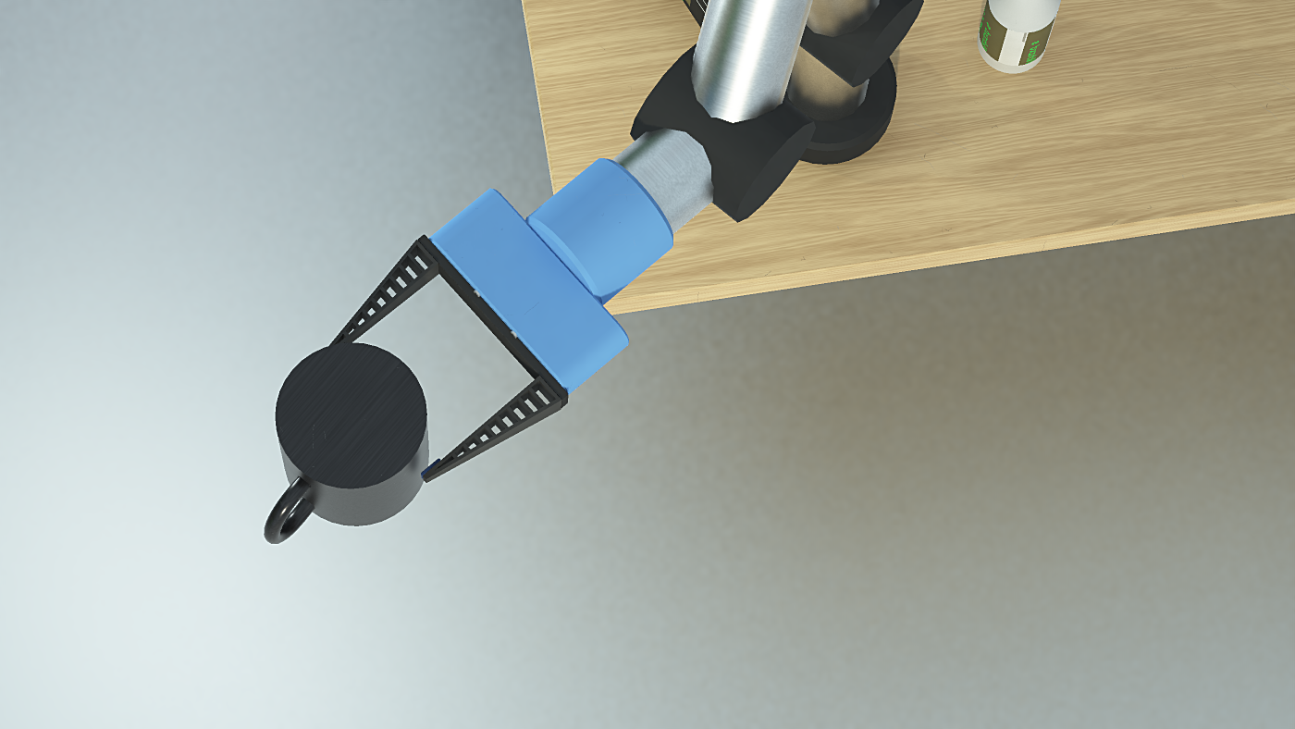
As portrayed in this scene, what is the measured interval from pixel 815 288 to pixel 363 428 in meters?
1.256

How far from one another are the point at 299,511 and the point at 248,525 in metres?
1.082

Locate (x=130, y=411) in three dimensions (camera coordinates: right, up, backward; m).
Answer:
(-0.477, -0.043, -3.177)

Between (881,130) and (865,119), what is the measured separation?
0.017 meters

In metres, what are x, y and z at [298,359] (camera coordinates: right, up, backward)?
(-0.324, 0.005, -3.195)

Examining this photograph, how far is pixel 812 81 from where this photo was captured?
2418 mm

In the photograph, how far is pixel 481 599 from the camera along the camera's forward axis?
312.8cm

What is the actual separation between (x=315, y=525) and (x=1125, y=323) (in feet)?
2.545

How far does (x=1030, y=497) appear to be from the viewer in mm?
3166

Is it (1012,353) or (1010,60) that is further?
(1012,353)

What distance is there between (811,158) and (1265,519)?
858mm

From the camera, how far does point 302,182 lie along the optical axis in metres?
3.249

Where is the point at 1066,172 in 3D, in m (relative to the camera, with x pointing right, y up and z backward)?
(0.305, 0.140, -2.506)

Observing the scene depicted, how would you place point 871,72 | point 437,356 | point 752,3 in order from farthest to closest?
point 437,356 → point 871,72 → point 752,3

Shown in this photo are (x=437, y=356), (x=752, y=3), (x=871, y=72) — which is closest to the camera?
(x=752, y=3)

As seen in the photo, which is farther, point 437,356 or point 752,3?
point 437,356

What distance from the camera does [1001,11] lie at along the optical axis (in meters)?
2.446

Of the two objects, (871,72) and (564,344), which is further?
(871,72)

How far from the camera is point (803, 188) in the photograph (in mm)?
2499

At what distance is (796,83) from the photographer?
8.019 ft

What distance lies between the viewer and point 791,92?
2.469m

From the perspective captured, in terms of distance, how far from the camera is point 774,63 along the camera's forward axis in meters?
2.069

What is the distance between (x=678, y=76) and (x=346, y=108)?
1215 millimetres
